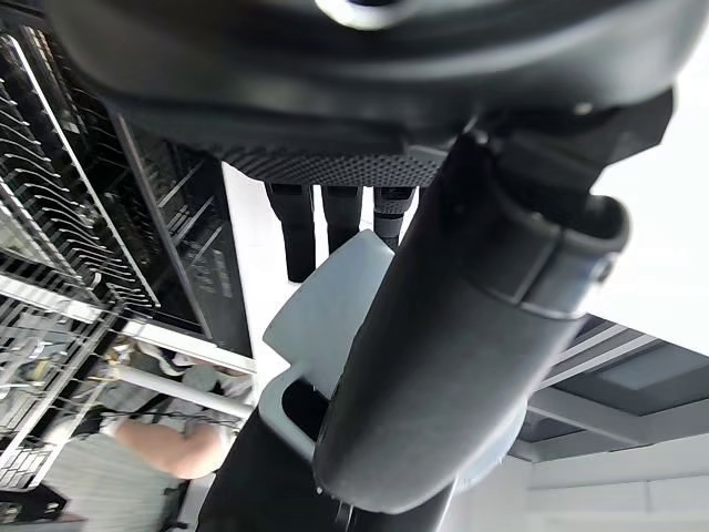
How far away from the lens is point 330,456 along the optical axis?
7.0cm

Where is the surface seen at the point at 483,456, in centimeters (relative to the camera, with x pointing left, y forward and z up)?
(-4.7, 13.8, -7.3)

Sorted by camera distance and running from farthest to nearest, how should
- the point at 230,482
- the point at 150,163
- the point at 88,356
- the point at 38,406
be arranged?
the point at 88,356
the point at 38,406
the point at 150,163
the point at 230,482

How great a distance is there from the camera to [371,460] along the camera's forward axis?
0.06 metres

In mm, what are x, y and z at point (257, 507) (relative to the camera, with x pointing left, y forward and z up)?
(43, 127, -86)

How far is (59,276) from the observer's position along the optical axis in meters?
0.54

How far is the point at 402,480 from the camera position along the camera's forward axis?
6.6 centimetres

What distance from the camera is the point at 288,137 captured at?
53 millimetres

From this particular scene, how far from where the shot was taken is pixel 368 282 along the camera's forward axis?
0.13 m

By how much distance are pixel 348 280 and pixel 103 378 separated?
0.63 m

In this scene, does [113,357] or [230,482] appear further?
[113,357]

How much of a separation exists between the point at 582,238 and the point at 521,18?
2.6 cm

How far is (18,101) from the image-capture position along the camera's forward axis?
28.6cm

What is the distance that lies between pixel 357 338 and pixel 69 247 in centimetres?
58.4

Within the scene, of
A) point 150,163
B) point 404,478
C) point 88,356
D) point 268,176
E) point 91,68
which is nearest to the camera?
point 91,68

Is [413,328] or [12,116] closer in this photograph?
[413,328]

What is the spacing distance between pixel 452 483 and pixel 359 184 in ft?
0.35

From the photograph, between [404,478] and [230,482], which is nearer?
[404,478]

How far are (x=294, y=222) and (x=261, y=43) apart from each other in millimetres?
95

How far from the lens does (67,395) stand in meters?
0.51

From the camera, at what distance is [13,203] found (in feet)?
1.31

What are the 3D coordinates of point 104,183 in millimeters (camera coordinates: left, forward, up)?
(297, 369, 110)

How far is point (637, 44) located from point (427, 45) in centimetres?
2.5
